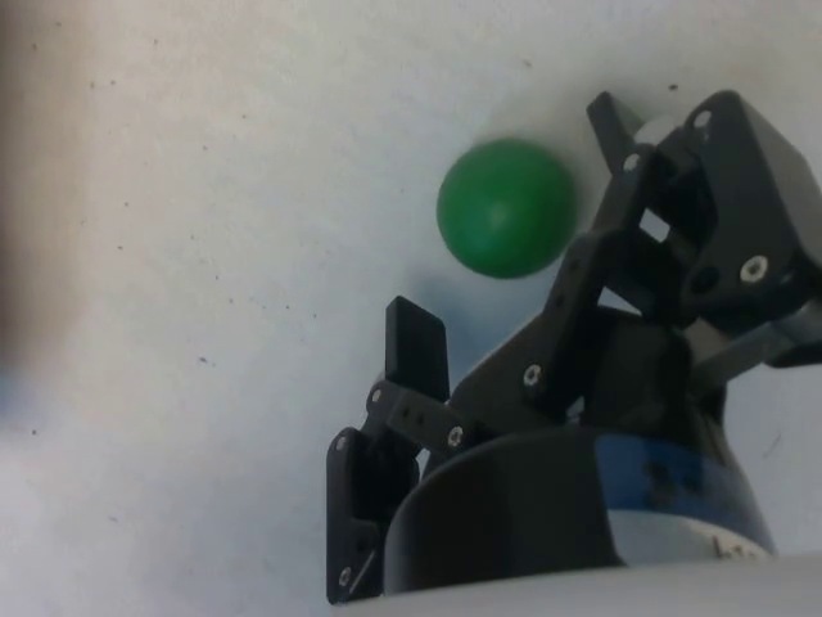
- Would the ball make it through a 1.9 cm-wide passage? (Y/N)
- N.
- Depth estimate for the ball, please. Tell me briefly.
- Roughly 22.8 cm.
